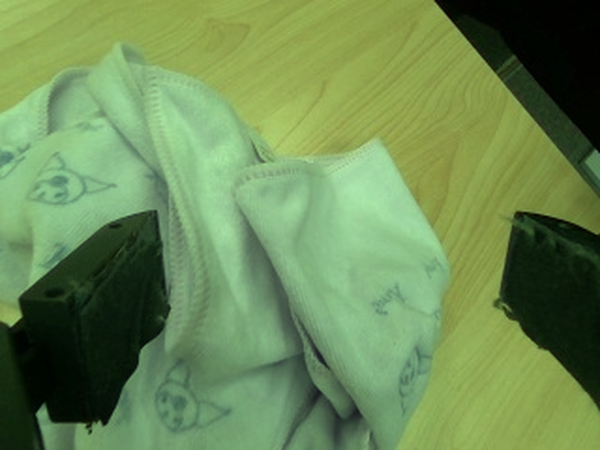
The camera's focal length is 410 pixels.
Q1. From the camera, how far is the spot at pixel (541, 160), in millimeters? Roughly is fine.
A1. 346 mm

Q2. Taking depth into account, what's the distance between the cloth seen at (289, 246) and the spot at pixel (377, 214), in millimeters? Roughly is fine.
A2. 99 mm

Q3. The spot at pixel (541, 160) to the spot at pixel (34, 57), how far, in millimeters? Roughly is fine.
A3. 374 mm

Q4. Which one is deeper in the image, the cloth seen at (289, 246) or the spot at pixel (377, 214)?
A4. the spot at pixel (377, 214)

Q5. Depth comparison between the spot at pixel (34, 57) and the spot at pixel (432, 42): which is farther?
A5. the spot at pixel (432, 42)

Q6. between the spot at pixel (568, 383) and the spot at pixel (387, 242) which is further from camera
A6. the spot at pixel (568, 383)

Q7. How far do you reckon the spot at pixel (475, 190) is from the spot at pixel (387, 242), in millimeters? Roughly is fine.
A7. 128 mm

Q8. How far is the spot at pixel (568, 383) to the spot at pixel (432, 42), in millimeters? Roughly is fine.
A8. 281 mm

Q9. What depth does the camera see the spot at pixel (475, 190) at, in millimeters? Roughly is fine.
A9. 309 mm

